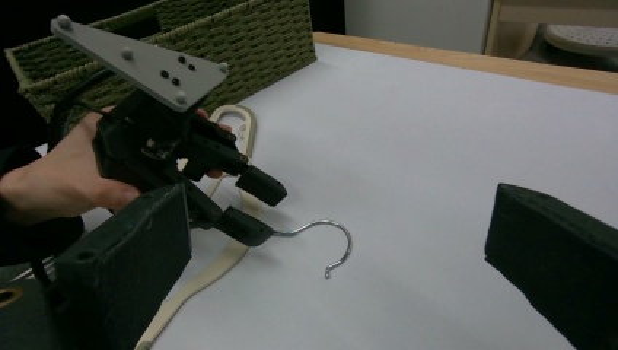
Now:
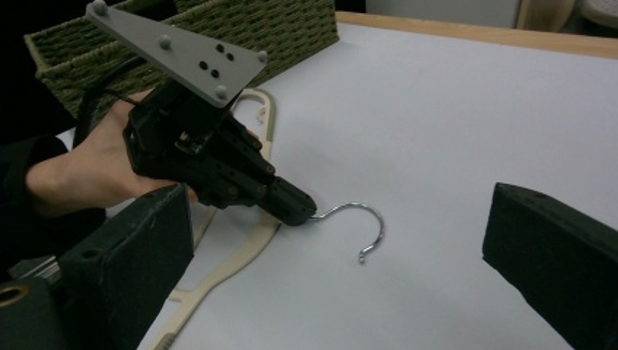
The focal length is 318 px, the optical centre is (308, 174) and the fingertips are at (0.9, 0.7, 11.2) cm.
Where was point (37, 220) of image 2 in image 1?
[12, 228]
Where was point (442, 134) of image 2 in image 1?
[410, 151]
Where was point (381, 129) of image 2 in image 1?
[353, 145]
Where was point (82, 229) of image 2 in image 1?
[63, 237]
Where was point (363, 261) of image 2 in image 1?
[329, 276]
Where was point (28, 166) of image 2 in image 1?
[3, 174]
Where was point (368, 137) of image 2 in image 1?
[341, 153]
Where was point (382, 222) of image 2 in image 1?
[350, 238]
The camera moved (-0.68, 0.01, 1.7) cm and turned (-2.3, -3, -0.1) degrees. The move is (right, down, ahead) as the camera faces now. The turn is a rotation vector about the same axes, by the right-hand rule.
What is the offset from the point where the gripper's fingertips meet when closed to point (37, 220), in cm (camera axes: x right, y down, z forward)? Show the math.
Same point in image 1: (12, 228)
Lens distortion: small
Corrected for the turn = (12, 228) rotated by (2.3, 3, 0.1) degrees = (43, 212)
Parallax in y = 212 - 220 = -8 px, too small to triangulate
Depth by eye ≈ 23.1 cm
Right of the camera ≈ -19.9 cm
Down from the camera ≈ 3.4 cm
Offset = (right, down, depth) - fingertips = (-19.9, 3.4, 23.1) - (0.9, 0.7, 11.2) = (-20.8, 2.7, 11.9) cm
Is that point where the fingertips would close? no
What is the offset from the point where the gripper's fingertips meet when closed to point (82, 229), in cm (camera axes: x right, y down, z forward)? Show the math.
Same point in image 1: (63, 237)
Lens distortion: small
Corrected for the turn = (63, 237) rotated by (2.3, 3, 0.1) degrees = (90, 221)
Parallax in x = 90 - 82 = 8 px, too small to triangulate
Depth by eye ≈ 25.7 cm
Right of the camera ≈ -18.5 cm
Down from the camera ≈ 4.5 cm
Offset = (right, down, depth) - fingertips = (-18.5, 4.5, 25.7) - (0.9, 0.7, 11.2) = (-19.4, 3.8, 14.5) cm
Is that point where the fingertips would close? no
